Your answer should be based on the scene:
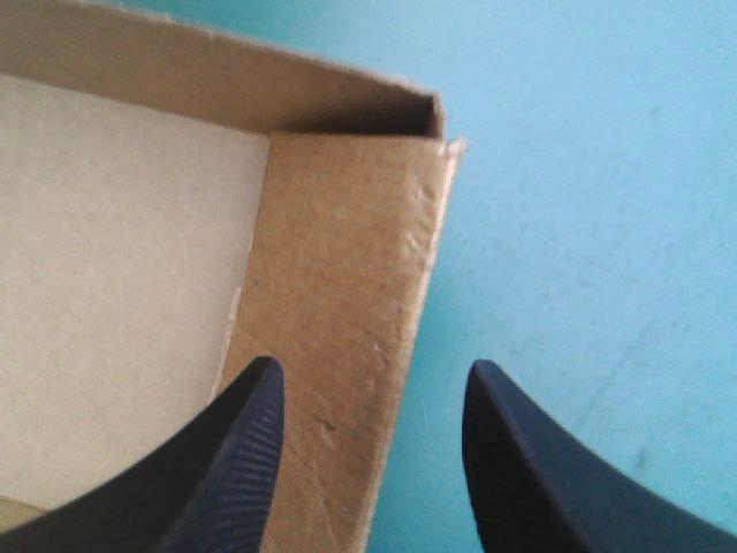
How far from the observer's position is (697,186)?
0.773ft

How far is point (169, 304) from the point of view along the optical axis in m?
0.244

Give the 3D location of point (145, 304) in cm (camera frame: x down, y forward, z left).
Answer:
(2.4, 24.5, 9.5)

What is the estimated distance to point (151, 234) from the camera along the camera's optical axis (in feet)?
0.798

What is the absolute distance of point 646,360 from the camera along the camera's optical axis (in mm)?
240

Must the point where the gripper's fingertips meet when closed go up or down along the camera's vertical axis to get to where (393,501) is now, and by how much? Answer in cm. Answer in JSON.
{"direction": "down", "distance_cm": 7.7}

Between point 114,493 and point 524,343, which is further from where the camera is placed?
point 524,343

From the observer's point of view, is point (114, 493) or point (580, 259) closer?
point (114, 493)

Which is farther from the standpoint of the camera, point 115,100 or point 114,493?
point 115,100

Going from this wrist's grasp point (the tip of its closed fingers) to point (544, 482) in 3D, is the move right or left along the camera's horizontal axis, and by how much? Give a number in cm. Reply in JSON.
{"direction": "right", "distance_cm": 2.2}

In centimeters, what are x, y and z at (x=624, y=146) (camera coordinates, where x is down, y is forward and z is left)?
(-4.2, 23.6, -10.6)

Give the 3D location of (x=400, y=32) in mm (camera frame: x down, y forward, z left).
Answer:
(-90, 236, -14)

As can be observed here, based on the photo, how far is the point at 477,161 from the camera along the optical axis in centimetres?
23.8

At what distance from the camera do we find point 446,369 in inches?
9.58

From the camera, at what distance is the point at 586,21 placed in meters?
0.233

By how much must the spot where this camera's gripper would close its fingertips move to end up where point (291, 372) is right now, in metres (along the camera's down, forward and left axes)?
(0.006, 0.056, 0.025)

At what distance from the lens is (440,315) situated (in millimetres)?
242

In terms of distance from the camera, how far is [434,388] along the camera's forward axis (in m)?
0.244

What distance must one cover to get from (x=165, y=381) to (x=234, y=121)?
0.377ft

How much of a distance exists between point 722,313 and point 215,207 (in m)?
0.216

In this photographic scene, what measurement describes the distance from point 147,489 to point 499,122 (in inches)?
7.95

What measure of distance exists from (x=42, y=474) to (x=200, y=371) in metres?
0.083

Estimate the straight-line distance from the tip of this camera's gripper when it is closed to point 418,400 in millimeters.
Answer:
128

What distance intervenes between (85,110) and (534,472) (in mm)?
232
